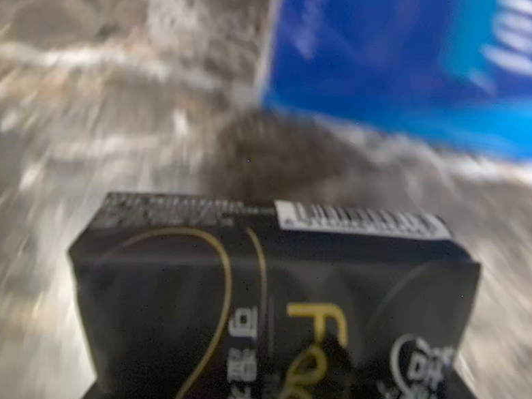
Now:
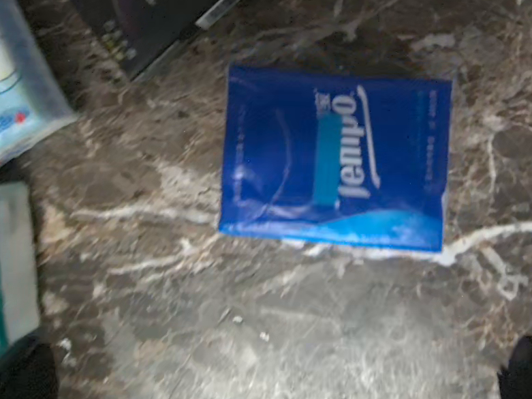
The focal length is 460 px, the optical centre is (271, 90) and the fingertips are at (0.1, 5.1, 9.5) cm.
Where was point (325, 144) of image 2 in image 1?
out of view
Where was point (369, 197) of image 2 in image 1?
out of view
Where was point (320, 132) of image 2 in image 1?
out of view
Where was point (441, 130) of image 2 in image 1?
out of view
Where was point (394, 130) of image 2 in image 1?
out of view
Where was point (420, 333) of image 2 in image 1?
[506, 281]
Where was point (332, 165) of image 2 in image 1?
[485, 6]
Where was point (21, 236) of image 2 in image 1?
out of view
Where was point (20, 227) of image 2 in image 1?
out of view
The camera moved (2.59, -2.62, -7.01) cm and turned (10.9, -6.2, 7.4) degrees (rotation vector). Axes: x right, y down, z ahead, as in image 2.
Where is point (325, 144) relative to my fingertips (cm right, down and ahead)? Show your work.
In image 1: out of view, so can't triangulate
Depth ≈ 14.9 cm
Right of the camera ≈ 1.8 cm
Down from the camera ≈ 1.6 cm
From the fingertips = (right, down, depth) − fingertips = (1.8, 1.6, 14.9) − (0.1, 5.1, 9.5) = (1.7, -3.5, 5.4) cm
Would closing now pinch that exact spot? no
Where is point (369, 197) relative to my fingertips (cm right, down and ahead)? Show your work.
In image 1: out of view, so can't triangulate
Depth ≈ 14.8 cm
Right of the camera ≈ 3.2 cm
Down from the camera ≈ 3.2 cm
From the fingertips = (right, down, depth) − fingertips = (3.2, 3.2, 14.8) − (0.1, 5.1, 9.5) = (3.1, -1.9, 5.3) cm
Would closing now pinch that exact spot? no
